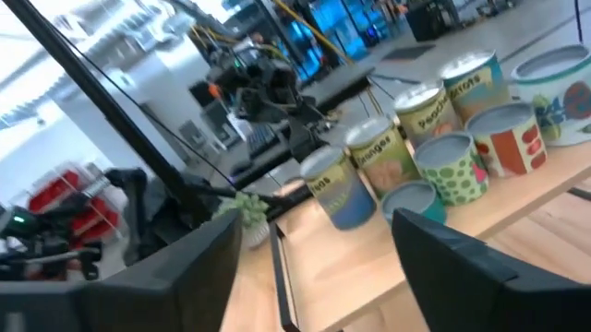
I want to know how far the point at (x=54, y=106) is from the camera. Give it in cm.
Roughly 453.9 cm.
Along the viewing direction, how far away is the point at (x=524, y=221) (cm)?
Close to 43.1 cm.
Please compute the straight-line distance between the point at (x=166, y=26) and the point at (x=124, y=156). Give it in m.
Roughly 2.194 m in a straight line.
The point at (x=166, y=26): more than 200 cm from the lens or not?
Yes.
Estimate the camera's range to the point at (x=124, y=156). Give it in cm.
494.9 cm or so.
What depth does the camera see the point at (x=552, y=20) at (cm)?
Looks like 279.2 cm.
